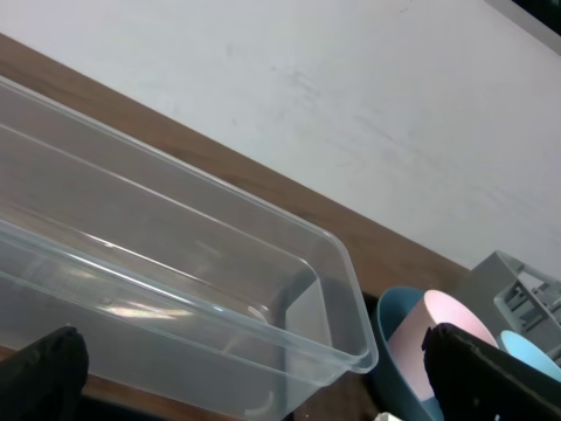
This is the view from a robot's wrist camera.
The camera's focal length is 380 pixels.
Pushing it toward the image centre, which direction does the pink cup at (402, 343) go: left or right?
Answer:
Left.
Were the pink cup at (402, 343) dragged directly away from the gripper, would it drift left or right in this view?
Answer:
Right.
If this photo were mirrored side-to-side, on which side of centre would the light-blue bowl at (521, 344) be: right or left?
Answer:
Left.
